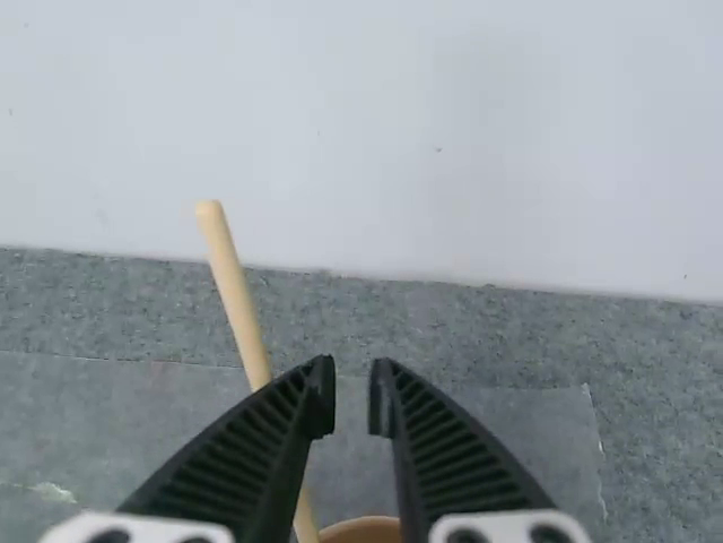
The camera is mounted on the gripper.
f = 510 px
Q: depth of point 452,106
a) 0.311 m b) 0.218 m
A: a
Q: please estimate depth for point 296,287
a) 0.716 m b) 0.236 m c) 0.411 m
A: c
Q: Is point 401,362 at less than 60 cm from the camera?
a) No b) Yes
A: b
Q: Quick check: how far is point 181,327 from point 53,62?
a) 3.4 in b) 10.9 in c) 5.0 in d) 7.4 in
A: d
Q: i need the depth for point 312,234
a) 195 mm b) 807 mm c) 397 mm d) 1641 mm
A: c
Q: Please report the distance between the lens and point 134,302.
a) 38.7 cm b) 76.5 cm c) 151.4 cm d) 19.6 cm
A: a
